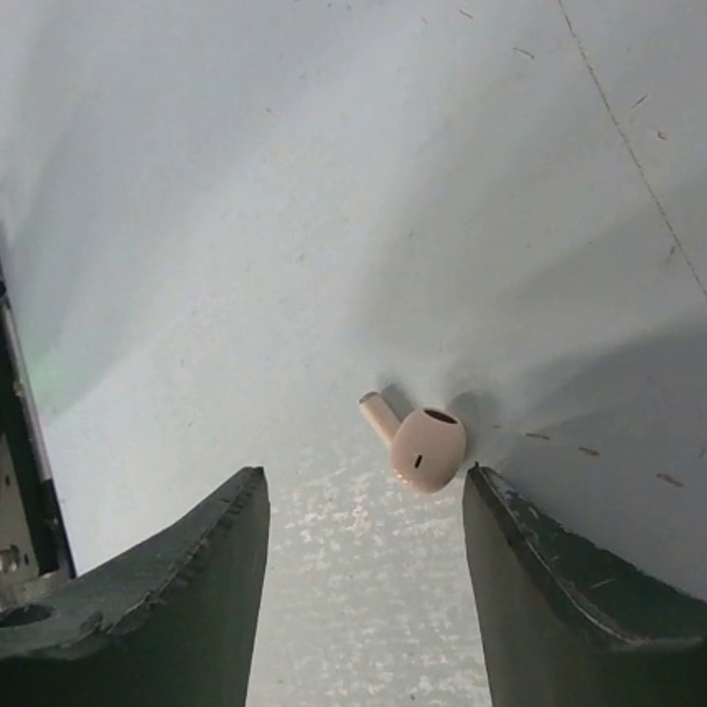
Where does the cream-white earbud located at (424, 437) sit, left or right, with respect to the gripper? Answer in JSON. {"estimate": "right"}
How far away does the cream-white earbud located at (424, 437) sit from the point where this was shot in inches? Round it. Answer in JSON. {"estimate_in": 6}
